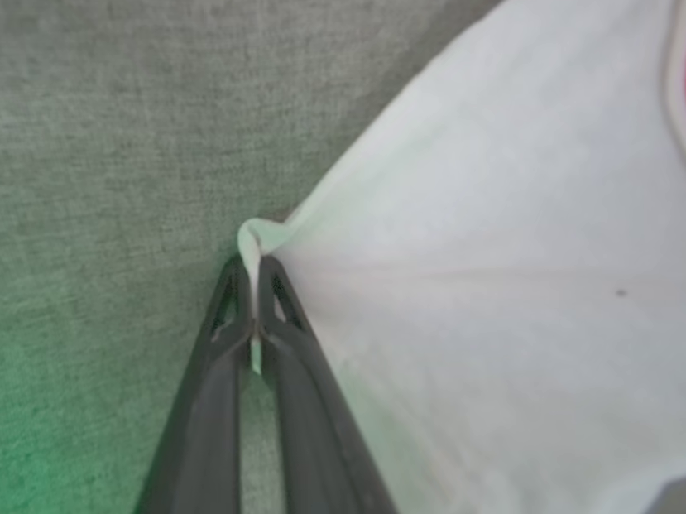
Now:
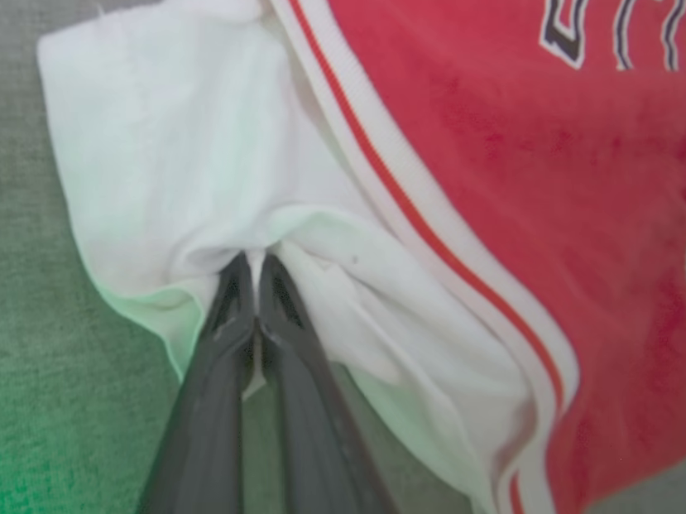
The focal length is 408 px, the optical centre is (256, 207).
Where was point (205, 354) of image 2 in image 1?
on the gripper
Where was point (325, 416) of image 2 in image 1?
on the gripper
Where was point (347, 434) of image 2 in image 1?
on the gripper
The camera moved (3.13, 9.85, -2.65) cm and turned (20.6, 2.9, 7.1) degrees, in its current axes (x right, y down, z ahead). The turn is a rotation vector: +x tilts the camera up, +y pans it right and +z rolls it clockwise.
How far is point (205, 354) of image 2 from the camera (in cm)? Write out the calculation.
Same point in image 1: it moves with the camera, so can't triangulate
Estimated depth ~ 7.0 cm
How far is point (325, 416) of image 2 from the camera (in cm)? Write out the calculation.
Same point in image 1: it moves with the camera, so can't triangulate
Estimated depth ~ 6.0 cm
